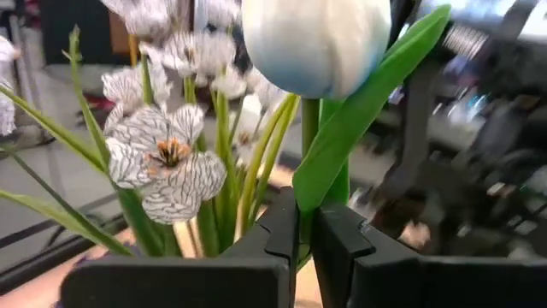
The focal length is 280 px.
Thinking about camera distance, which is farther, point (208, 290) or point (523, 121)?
point (523, 121)

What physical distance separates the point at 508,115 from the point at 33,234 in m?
1.984

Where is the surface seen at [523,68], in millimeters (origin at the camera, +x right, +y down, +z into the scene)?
(231, -83, 256)

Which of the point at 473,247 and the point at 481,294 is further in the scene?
the point at 473,247

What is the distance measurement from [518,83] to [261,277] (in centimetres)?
33.3

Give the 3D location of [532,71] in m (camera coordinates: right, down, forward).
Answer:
(0.232, -0.077, 0.247)

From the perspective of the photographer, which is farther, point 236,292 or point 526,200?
point 526,200

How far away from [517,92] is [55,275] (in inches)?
21.68

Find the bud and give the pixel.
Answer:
[316,38]

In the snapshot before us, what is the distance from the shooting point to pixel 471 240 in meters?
0.258

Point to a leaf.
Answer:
(359,128)

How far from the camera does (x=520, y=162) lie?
243mm

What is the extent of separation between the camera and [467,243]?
260 millimetres

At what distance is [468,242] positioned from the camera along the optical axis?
0.260m

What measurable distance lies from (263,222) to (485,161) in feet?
0.889

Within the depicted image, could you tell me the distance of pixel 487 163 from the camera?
25.5 centimetres

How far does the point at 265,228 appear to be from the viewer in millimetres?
71

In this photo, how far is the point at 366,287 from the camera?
0.053 meters

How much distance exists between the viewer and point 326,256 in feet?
0.264
